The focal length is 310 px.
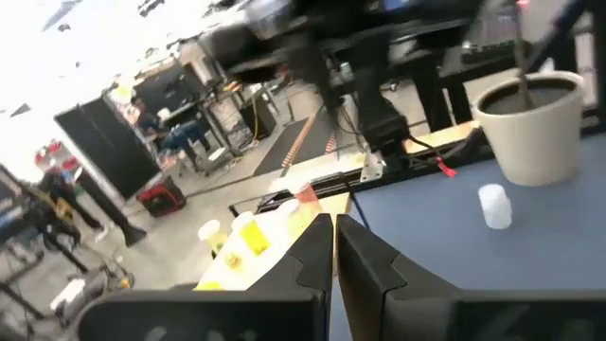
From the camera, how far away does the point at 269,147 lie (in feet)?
13.489

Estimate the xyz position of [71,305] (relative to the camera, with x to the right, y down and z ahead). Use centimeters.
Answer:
(-205.2, 115.7, 265.7)

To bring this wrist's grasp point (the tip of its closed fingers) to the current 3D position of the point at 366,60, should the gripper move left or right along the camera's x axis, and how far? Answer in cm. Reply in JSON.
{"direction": "right", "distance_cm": 3.2}

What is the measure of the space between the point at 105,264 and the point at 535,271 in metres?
3.564

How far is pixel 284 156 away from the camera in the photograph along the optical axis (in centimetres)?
358.1

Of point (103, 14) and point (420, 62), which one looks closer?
point (420, 62)

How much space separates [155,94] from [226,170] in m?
1.299

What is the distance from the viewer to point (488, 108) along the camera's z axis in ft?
1.619

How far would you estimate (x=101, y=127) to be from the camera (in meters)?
4.577

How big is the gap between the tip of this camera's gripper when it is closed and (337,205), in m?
0.303

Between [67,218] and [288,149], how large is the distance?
2.382m

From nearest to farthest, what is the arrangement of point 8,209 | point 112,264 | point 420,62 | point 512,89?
point 512,89
point 420,62
point 8,209
point 112,264

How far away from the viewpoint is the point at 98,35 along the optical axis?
4382 mm

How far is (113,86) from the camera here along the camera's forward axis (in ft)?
15.102

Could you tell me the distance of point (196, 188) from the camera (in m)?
4.119

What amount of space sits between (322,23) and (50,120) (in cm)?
555.5

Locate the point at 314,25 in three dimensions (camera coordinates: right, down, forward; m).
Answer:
(0.006, -0.103, 0.213)

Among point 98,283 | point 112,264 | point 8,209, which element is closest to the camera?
point 8,209

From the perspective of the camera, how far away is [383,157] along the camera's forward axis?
65.6 centimetres

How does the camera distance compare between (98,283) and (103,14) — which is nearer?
(98,283)

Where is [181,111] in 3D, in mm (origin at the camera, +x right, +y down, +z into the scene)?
(-1624, -810, 3992)

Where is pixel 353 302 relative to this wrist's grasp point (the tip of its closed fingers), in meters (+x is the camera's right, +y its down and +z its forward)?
(0.002, 0.014, -0.030)

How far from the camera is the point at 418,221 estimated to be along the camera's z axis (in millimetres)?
527

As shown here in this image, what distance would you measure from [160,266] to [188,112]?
2.169m

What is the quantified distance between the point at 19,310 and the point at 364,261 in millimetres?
3886

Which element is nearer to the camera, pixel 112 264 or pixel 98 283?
pixel 98 283

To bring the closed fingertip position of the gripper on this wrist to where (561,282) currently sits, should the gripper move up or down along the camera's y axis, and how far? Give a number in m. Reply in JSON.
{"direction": "down", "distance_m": 0.104}
